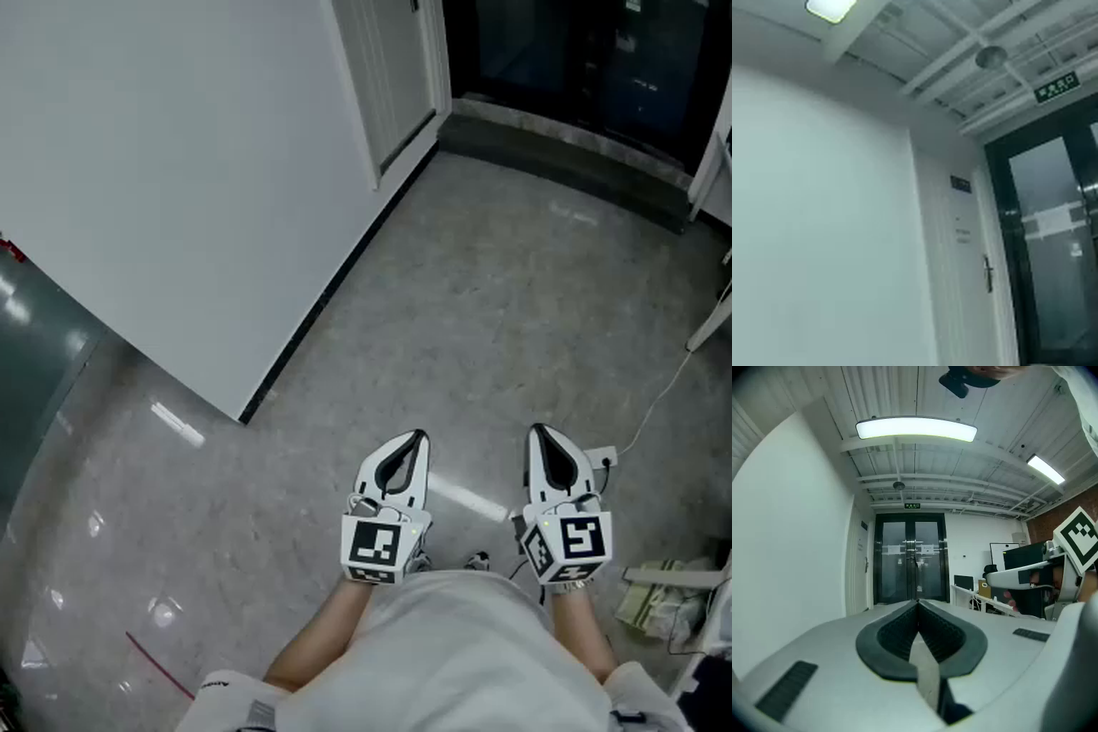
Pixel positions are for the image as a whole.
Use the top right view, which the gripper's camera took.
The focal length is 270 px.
Between the point at (1079, 22) and the white door seen at (960, 278), the distance is 2.16 metres.
Between the point at (949, 196) and the point at (995, 17), the distance is 1.33 metres.
Between the point at (993, 263) and the point at (889, 126), the distance is 1.51 metres.
Between the point at (990, 356) and the point at (780, 185), the distance is 2.09 metres.
The camera depth at the white door seen at (960, 278) is 1.96 metres.
The camera depth at the point at (889, 126) is 1.92 metres.
The point at (993, 263) lies at roughly 2.33 metres from the camera.
